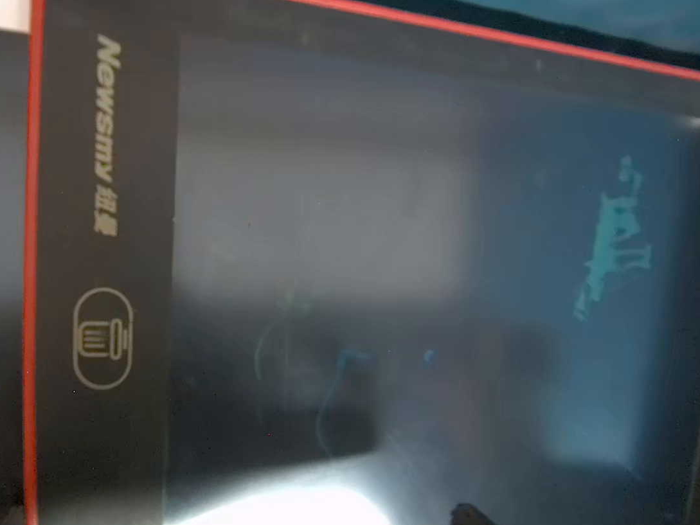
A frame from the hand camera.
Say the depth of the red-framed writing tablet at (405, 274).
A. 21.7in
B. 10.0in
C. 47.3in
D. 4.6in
D.
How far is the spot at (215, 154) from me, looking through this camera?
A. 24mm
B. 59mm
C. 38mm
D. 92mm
D.
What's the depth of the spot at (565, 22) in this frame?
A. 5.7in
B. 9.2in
A.
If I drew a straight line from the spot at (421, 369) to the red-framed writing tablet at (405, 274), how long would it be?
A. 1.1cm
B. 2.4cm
B.
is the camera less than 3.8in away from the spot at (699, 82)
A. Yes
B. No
B.
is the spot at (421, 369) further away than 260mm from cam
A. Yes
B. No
B.
